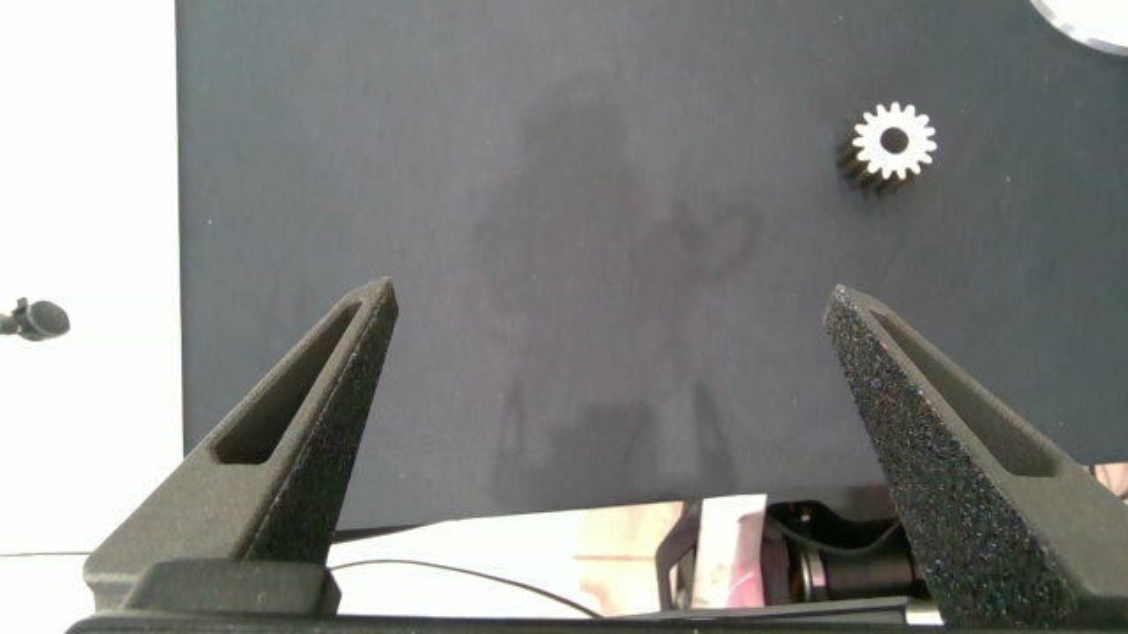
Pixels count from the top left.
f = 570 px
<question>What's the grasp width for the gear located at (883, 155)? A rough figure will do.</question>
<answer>4 cm.</answer>
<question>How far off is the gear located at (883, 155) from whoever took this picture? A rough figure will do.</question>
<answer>30 cm.</answer>
